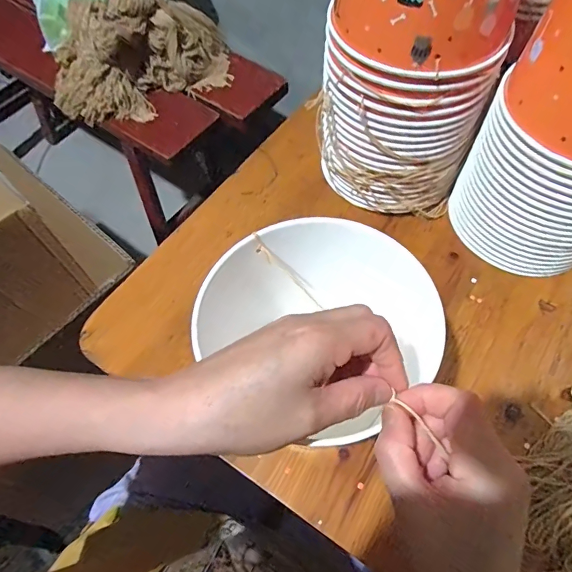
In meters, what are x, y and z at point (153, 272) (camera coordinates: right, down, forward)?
(-0.142, -0.013, 0.458)

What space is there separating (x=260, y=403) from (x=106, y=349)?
0.294 m

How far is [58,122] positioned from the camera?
1484 millimetres

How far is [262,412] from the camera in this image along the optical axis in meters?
0.187

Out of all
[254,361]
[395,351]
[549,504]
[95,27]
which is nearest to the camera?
[254,361]

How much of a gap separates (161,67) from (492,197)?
0.732 m

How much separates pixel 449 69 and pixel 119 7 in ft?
2.265

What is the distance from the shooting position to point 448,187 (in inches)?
18.42

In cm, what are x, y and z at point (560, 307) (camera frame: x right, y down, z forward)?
(28.4, 2.3, 40.2)

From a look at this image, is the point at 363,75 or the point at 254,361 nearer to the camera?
the point at 254,361

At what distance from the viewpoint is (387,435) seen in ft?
0.701

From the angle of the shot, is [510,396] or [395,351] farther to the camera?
[510,396]

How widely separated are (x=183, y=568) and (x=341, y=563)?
26.7 centimetres

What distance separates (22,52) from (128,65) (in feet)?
2.095

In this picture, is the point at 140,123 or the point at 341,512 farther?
the point at 140,123

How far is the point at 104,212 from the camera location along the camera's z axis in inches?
66.49

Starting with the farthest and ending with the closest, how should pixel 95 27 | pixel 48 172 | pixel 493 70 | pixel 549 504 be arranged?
pixel 48 172 → pixel 95 27 → pixel 493 70 → pixel 549 504

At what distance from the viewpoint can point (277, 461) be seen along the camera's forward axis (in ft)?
1.158

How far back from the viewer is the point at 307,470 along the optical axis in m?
0.346

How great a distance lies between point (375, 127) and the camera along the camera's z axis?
386mm

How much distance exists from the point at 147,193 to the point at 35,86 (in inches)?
29.90

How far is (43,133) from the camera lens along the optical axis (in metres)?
1.484

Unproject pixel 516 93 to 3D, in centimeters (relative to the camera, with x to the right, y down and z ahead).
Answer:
(18.8, -15.5, 32.9)
